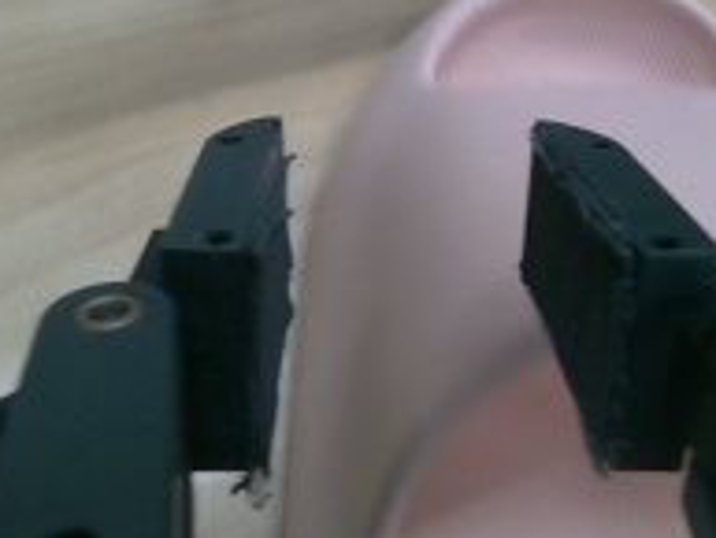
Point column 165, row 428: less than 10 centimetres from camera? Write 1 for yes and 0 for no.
1
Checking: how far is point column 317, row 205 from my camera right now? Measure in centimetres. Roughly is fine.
20
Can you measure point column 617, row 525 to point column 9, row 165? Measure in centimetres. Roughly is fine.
16
